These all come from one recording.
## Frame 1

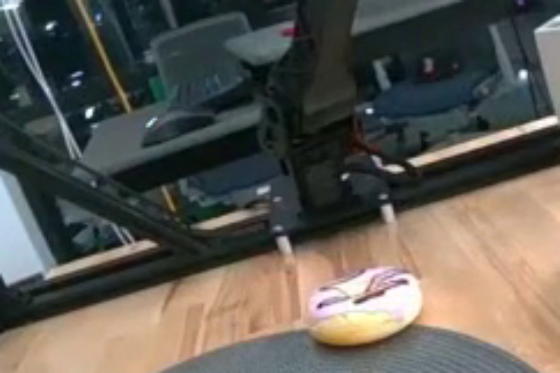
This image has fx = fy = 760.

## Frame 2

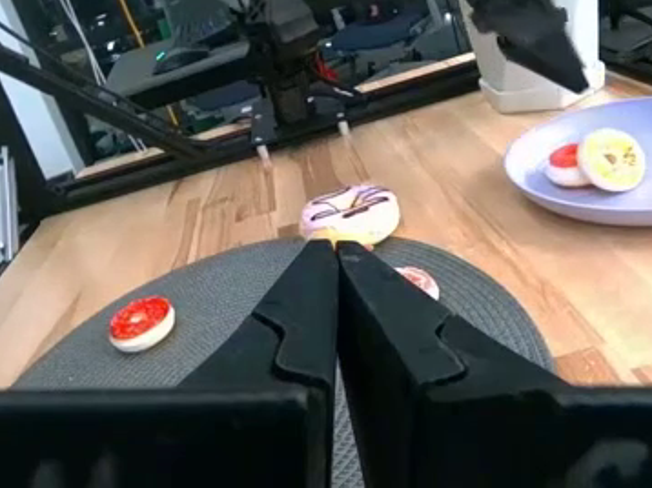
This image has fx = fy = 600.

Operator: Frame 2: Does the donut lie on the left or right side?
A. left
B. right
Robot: A
